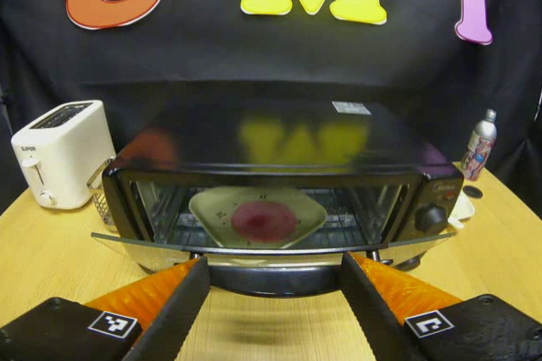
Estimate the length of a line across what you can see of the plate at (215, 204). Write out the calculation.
Physical span ≈ 16.1 cm
Edge pixels: (195, 216), (325, 219)
Span in pixels = sqrt((325 - 195)^2 + (219 - 216)^2) = 130 px
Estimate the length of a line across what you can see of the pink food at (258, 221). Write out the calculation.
Physical span ≈ 7.8 cm
Edge pixels: (231, 221), (296, 221)
Span in pixels = 296 - 231 = 65 px
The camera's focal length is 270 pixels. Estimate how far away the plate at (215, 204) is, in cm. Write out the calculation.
Distance from the camera = focal length * physical span / span in pixels = 270 * 16.1 / 130 = 33.4 cm
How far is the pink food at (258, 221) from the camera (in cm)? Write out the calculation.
Distance from the camera = focal length * physical span / span in pixels = 270 * 7.8 / 65 = 32.4 cm
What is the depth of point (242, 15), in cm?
53.1
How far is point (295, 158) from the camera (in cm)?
22.4
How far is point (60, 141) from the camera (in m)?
0.320
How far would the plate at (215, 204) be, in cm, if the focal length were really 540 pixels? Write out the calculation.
Distance from the camera = focal length * physical span / span in pixels = 540 * 16.1 / 130 = 66.9 cm
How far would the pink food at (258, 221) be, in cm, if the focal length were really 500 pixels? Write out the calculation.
Distance from the camera = focal length * physical span / span in pixels = 500 * 7.8 / 65 = 60.0 cm
